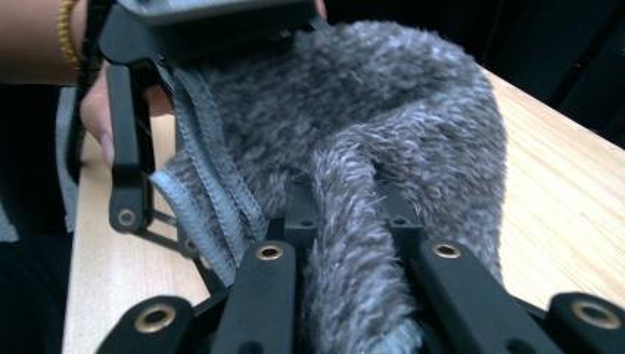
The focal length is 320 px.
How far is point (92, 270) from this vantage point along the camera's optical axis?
20.0cm

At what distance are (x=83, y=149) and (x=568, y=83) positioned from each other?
1.72 metres

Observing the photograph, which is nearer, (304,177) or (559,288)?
(304,177)

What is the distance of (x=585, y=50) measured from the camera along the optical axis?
1265mm

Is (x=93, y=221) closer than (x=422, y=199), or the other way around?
(x=422, y=199)

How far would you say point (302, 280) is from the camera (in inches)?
2.91

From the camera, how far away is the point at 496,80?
1.713 feet

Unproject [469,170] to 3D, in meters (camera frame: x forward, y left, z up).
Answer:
(0.098, -0.048, 0.002)

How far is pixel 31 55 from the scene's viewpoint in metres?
0.21

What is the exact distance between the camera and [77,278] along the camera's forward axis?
195 mm

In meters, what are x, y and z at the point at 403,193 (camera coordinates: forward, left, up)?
(0.095, -0.027, -0.005)

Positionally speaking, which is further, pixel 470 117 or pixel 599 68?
pixel 599 68

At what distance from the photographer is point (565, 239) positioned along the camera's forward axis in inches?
10.90

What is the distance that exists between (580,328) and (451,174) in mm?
51

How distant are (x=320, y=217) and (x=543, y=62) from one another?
1671 millimetres

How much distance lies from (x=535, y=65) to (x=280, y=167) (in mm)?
1664

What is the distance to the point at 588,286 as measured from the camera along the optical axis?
9.58 inches
